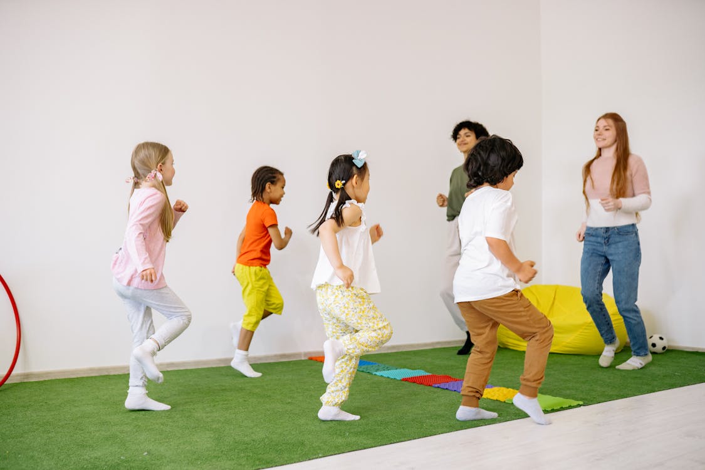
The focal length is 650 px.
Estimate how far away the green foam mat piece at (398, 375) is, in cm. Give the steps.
Opposite edges: (373, 373), (430, 373)
True span ≈ 32.7 cm
Apparent span = 430 - 373 = 57 px
Distance from the camera = focal length × true span / apparent span = 650 × 32.7 / 57 = 372.9 cm
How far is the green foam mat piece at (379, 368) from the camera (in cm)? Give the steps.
Opposite edges: (357, 369), (395, 368)
True span ≈ 23.3 cm
Apparent span = √((395 - 357)² + (369 - 368)²) = 38 px
Distance from the camera = focal length × true span / apparent span = 650 × 23.3 / 38 = 398.6 cm
